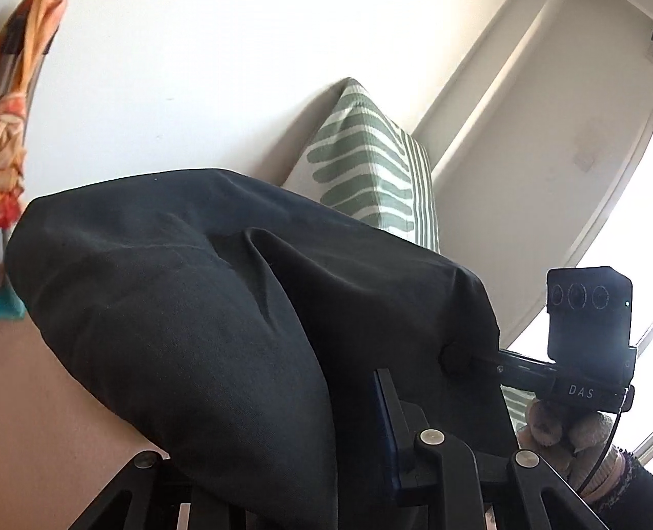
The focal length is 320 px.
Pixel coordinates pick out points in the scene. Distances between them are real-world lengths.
* **line length the point at (343,92) to the point at (465,455):** 24.7in
* **depth order the point at (165,345) vs the point at (303,60) - farther:** the point at (303,60)
* **the point at (321,106) compared to the point at (465,455), nearer:** the point at (465,455)
* **straight-line distance the point at (303,60) to the point at (113,81):** 11.5in
* **line length the point at (394,440) to the point at (321,106):** 22.7in
* **nearer the camera, the point at (113,81) or the point at (394,440):** the point at (394,440)
* **camera-to-point at (343,92) distance:** 21.9in
